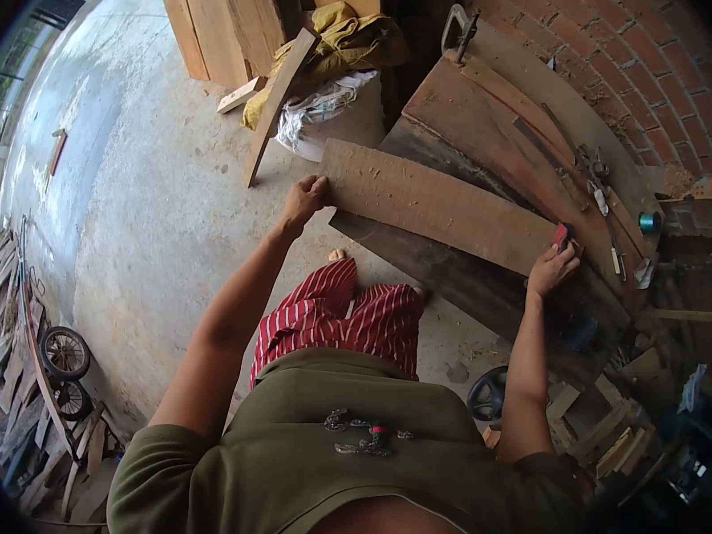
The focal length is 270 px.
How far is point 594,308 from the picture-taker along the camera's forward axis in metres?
0.496

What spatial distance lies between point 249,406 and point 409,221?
42.0cm

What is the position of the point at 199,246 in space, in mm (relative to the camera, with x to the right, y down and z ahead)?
(-853, -114, 1310)

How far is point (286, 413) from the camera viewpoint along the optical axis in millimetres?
185

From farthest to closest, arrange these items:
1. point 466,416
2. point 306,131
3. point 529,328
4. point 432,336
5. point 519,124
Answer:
point 432,336 > point 306,131 > point 519,124 > point 529,328 > point 466,416

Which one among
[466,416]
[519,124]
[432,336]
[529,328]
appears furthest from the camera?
[432,336]

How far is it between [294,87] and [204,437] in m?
0.871

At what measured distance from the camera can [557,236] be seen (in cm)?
45.1

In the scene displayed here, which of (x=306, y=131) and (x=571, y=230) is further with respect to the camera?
(x=306, y=131)

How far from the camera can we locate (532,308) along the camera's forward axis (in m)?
0.426

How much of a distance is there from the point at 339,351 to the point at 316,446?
0.228m

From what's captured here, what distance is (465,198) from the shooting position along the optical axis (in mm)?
484

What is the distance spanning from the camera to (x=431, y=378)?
1.359 m

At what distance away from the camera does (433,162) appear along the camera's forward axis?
19.95 inches

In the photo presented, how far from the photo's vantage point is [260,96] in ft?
2.557

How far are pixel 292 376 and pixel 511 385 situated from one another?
0.338m

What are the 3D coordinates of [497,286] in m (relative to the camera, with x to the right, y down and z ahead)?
(0.300, 0.041, 0.524)

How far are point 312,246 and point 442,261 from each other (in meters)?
0.851

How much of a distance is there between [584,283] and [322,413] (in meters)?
0.658

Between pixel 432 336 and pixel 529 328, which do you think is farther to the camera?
pixel 432 336

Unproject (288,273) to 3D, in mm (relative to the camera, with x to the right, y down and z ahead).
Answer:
(-325, 32, 1295)

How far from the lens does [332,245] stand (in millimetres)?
1275
